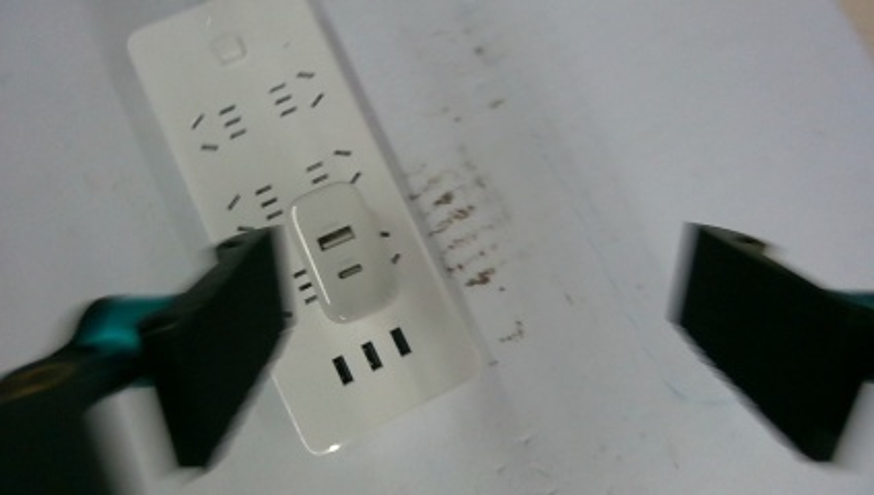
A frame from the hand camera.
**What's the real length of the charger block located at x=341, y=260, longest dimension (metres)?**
0.061 m

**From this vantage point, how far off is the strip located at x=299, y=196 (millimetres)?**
202 mm

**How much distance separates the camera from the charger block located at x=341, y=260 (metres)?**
0.200 m

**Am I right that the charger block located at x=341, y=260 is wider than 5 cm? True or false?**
false

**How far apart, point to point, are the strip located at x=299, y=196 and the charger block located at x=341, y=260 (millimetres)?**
35 mm

